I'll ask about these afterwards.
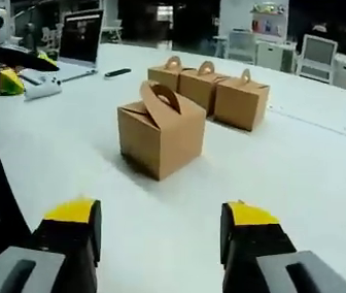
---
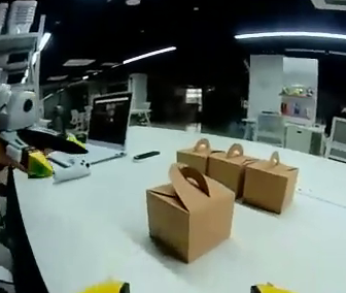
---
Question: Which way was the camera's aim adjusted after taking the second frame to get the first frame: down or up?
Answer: down

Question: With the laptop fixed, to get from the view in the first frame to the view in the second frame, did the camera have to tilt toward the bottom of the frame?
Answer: no

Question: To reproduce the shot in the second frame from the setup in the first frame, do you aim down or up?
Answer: up

